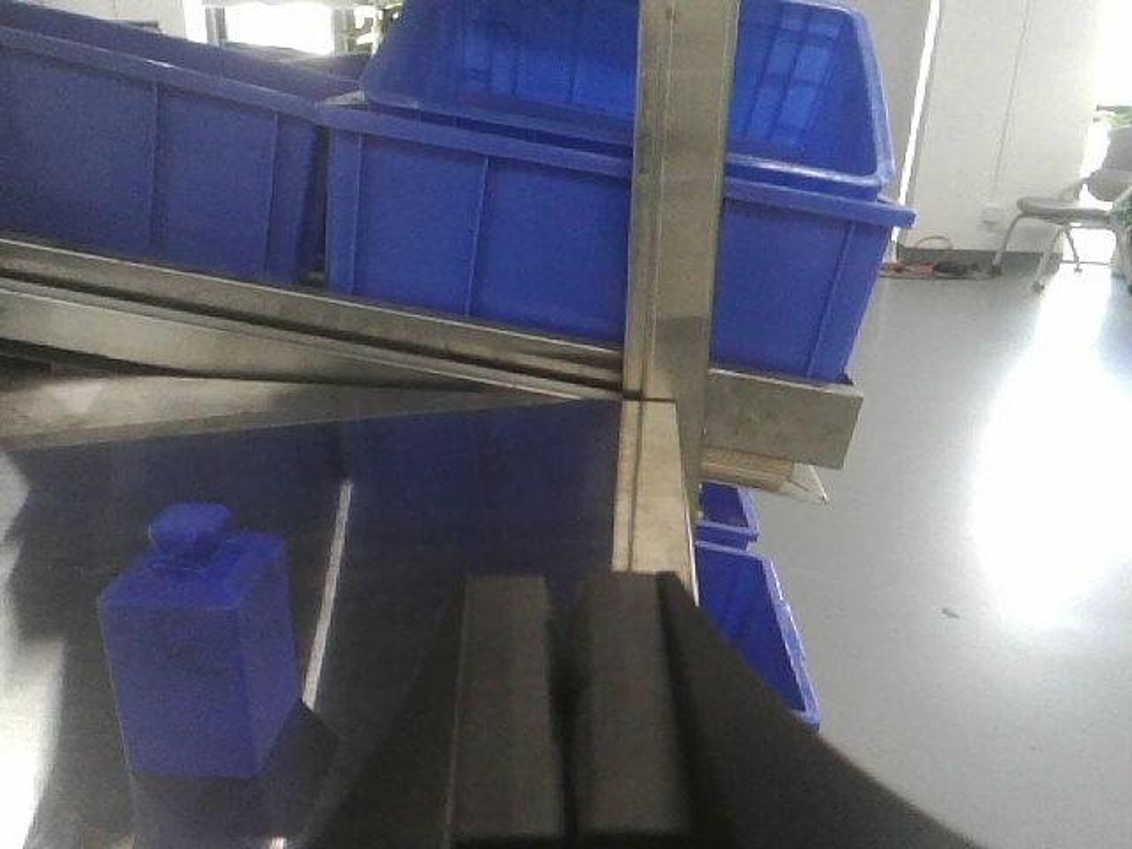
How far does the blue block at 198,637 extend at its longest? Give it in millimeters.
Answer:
about 93 millimeters
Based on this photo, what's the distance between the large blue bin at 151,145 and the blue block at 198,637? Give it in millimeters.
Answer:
about 586 millimeters
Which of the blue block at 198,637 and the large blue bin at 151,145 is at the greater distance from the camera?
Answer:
the large blue bin
